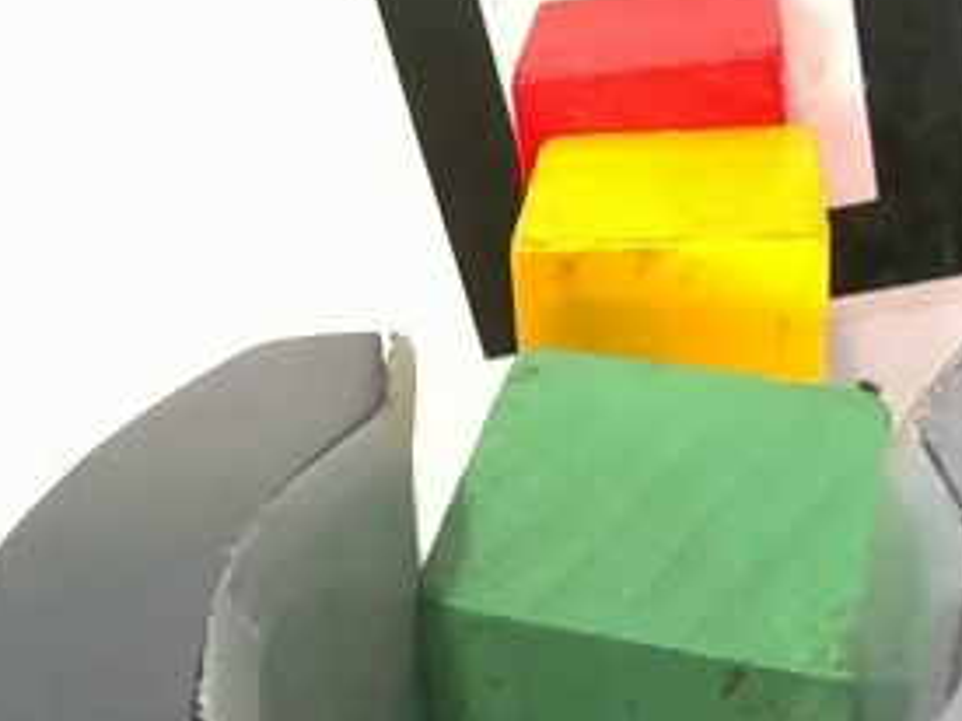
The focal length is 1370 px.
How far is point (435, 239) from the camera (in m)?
0.266
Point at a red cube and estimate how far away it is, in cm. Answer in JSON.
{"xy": [680, 57], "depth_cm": 20.0}
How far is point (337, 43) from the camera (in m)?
0.248
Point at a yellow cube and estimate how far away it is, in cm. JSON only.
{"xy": [662, 246], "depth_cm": 17.2}
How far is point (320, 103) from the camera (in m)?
0.254
